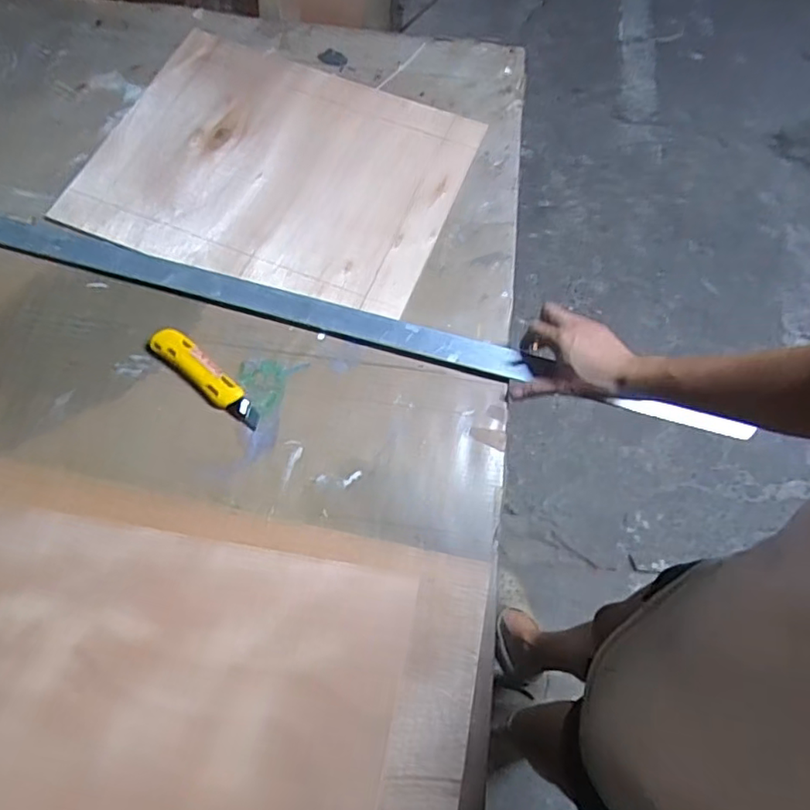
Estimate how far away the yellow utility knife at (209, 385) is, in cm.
68.1
